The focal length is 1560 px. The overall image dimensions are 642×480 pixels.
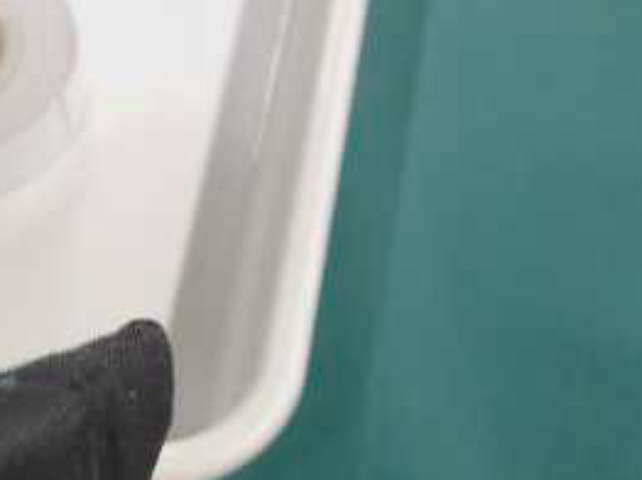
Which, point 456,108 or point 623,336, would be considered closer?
point 623,336

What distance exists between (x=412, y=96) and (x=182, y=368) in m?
0.11

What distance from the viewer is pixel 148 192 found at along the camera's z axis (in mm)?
429

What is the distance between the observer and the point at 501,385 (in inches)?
15.39

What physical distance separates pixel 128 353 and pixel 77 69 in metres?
0.29

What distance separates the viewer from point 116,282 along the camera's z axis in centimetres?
41.3

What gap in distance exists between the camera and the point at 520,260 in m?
0.41

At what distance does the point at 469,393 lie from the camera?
1.281 feet

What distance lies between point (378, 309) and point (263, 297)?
39mm

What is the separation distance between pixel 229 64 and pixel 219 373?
0.338 ft

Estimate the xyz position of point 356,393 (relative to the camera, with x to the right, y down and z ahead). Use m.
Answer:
(0.009, 0.038, 0.392)

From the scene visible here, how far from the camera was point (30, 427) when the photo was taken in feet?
0.41

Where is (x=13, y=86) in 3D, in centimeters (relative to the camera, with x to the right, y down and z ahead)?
(-8.2, -4.1, 42.4)

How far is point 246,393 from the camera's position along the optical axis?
349 millimetres

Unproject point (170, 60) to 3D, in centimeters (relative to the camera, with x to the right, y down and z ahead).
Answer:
(-4.3, -5.2, 45.5)

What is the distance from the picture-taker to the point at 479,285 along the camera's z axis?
1.341ft

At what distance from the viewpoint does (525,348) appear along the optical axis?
39.7 cm

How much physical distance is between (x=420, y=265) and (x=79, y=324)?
90mm

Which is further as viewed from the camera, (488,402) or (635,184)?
(635,184)

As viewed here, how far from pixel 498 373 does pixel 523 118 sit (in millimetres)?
84
